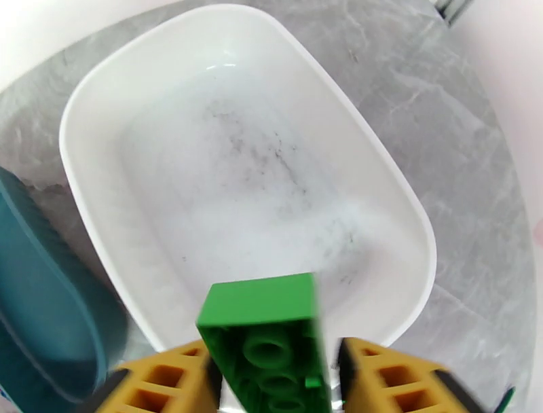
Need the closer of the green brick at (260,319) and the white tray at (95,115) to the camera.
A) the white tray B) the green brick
B
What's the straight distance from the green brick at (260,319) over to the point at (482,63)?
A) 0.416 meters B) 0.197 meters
A
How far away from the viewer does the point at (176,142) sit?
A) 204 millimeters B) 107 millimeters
A
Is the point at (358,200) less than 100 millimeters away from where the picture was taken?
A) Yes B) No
B
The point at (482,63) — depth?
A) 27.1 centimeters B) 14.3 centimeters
A
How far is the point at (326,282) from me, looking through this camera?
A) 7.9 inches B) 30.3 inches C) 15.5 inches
A
